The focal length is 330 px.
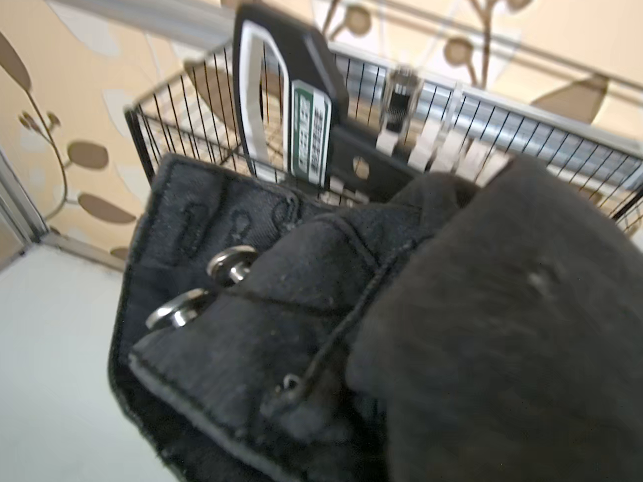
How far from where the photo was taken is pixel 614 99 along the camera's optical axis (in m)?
0.253

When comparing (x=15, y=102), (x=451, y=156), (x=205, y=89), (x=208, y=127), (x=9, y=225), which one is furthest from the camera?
(x=9, y=225)

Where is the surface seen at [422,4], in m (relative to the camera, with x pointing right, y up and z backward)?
(0.085, 0.185, -0.271)

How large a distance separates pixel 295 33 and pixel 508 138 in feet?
0.671

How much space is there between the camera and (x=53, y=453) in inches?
17.41

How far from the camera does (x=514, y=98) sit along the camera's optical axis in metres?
0.282

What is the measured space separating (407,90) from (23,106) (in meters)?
0.565

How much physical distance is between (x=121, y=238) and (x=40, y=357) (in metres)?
0.196

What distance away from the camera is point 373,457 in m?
0.073

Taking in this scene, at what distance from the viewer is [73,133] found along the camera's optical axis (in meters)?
0.518

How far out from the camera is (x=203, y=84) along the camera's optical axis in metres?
0.355

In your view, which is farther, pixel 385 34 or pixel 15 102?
pixel 15 102

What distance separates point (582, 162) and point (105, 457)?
0.605m

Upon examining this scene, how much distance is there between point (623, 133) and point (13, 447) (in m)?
0.721

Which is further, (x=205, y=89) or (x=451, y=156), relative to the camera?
(x=205, y=89)

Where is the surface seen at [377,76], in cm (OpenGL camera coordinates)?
(5.3, 14.1, -30.2)

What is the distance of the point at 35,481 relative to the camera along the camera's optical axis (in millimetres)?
423

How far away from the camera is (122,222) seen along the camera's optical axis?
23.71 inches

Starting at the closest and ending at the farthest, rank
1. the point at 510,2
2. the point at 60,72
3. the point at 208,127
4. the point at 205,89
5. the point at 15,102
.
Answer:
the point at 510,2
the point at 205,89
the point at 208,127
the point at 60,72
the point at 15,102

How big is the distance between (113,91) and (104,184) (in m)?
0.164

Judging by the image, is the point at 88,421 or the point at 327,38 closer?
the point at 327,38

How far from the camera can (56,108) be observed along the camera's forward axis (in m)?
0.501

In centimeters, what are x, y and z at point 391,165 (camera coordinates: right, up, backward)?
(4.7, 4.6, -21.5)
